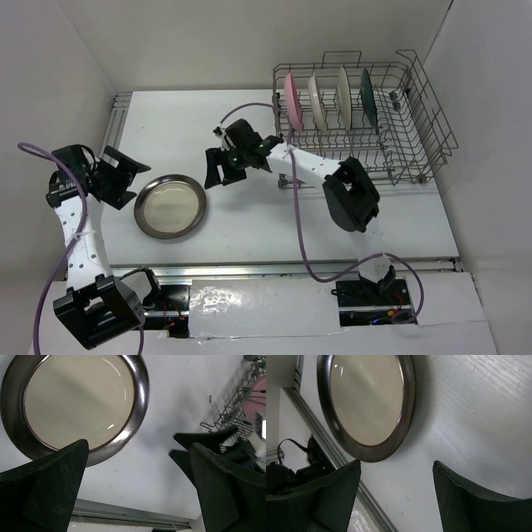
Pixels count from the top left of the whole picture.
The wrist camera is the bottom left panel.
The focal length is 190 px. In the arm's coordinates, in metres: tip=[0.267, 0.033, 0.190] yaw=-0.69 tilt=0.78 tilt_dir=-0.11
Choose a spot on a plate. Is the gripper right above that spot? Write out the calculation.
Plate: pixel (74, 395)
Going straight down, the gripper lands at: (62, 389)
Gap right in the image ≈ 0.016 m
Gap up in the image ≈ -0.014 m
Image right, in the arm's axes = (cos(yaw), sin(yaw)) = (cos(-0.69), sin(-0.69)) = (0.771, -0.637)
Image up, in the arm's axes = (-sin(yaw), cos(yaw)) = (0.637, 0.771)
Move = gap right × image right + gap up × image up = 0.016 × (0.771, -0.637) + (-0.014) × (0.637, 0.771) = (0.003, -0.021) m
Goal = tip + move = (0.267, 0.033) + (0.003, -0.021) = (0.270, 0.012) m
Distance to move = √(0.003² + (-0.021)²) = 0.021 m
Lined up (within 0.02 m)? 0.021 ≥ 0.02, so no
